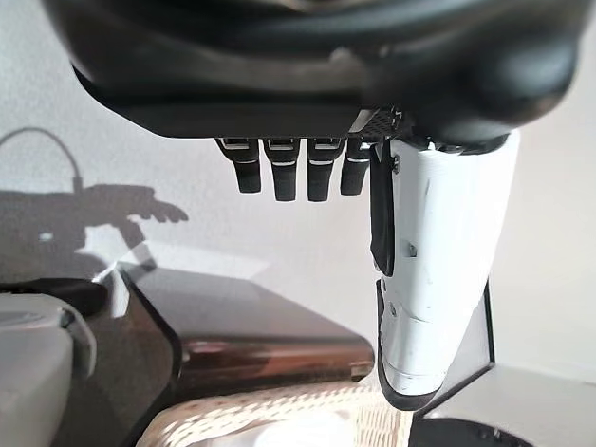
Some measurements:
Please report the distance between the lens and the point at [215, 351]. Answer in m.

Roughly 0.278 m.

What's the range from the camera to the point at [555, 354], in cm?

Roughly 130.2 cm.

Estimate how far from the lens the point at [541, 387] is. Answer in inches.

Roughly 47.2 in.

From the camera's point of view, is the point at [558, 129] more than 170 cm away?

Nope.

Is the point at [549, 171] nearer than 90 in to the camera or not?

Yep.

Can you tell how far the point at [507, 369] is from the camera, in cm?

Roughly 140.9 cm.

